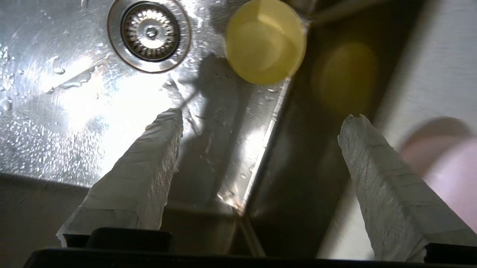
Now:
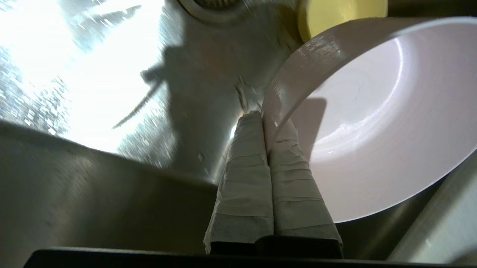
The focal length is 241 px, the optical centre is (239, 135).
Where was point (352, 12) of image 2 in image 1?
[271, 37]
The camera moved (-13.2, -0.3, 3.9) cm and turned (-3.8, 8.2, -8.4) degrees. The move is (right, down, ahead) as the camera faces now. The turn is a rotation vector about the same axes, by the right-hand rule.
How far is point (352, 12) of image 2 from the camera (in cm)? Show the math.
In image 1: (271, 37)
Lens distortion: small
With the camera's turn undone = (271, 37) rotated by (3.8, -8.2, 8.4) degrees = (252, 23)
Shift in x = 252 - 352 = -100 px
Pixels from centre = 252 - 239 = 13 px
Depth = (focal length · move right - pixels from centre · move ahead) / shift = (241 · (-13.2) - 13 · 3.9) / (-100) = (-3181.2 - 50.7) / (-100) = -3231.9 / (-100) = 32.3 cm
